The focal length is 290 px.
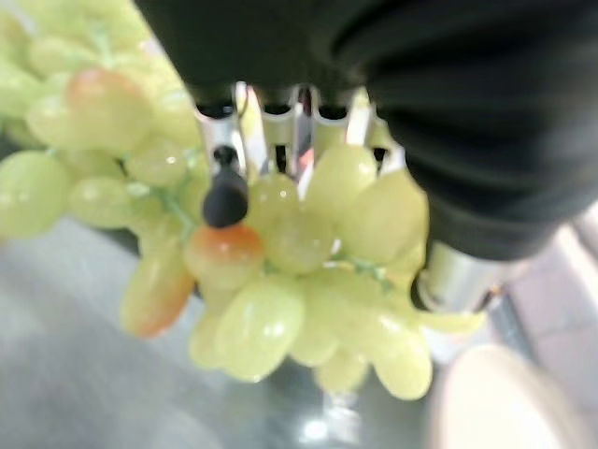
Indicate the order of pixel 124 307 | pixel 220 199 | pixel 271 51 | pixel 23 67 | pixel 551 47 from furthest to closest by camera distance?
pixel 23 67, pixel 124 307, pixel 220 199, pixel 271 51, pixel 551 47

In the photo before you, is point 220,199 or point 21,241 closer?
point 220,199

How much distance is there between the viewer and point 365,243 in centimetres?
10.3

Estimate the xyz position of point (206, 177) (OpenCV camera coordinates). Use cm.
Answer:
(-4.0, -2.6, 12.1)

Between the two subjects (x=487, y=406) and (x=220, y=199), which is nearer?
(x=220, y=199)

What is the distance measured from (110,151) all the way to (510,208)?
0.13m

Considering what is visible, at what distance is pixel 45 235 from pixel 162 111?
0.07 metres

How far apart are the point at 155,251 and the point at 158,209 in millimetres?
17

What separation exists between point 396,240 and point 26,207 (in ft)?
0.42

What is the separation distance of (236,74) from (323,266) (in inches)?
2.64

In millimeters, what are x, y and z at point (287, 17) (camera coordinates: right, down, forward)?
(-3, -36, 48)

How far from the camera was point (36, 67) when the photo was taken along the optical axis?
0.14 meters

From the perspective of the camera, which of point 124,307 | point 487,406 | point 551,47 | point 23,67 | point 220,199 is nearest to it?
point 551,47

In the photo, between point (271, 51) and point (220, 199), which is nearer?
point (271, 51)

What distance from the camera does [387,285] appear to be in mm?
108

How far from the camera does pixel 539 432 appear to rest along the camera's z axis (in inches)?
9.01

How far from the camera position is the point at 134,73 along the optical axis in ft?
0.37

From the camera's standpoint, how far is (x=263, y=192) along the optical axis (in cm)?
11.2

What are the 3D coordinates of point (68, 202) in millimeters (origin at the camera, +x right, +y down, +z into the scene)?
(-90, -15, 112)

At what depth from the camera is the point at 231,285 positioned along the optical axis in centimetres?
9.8

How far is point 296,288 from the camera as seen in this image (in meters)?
0.10

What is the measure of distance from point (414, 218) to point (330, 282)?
36 mm

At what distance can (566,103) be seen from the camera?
0.04 m
